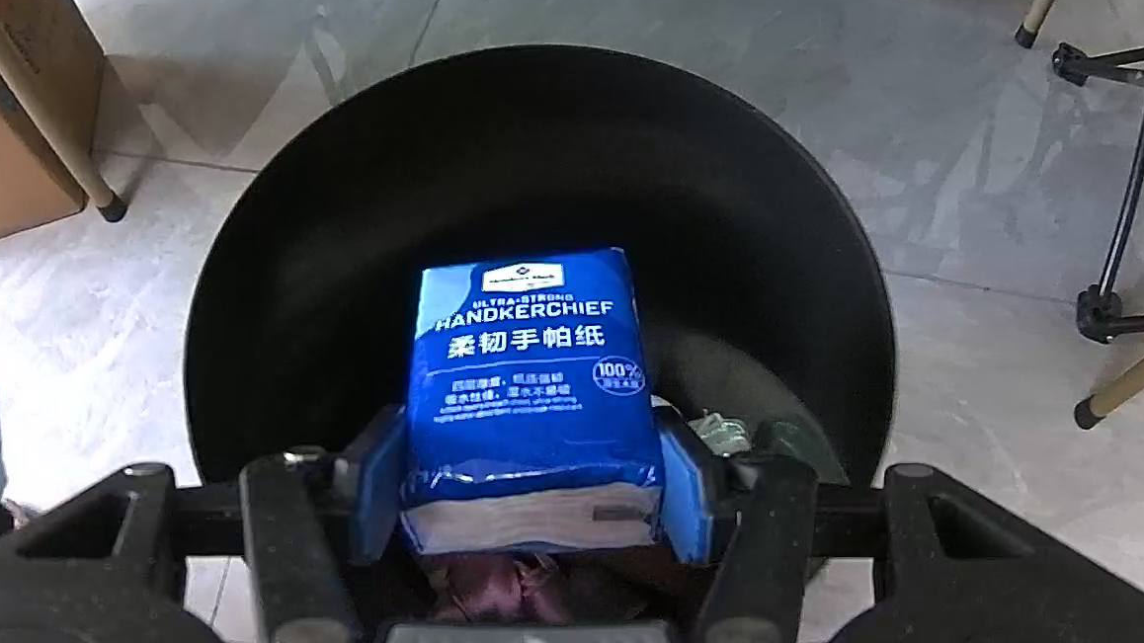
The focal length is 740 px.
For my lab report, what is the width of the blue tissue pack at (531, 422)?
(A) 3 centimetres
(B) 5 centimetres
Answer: (B) 5 centimetres
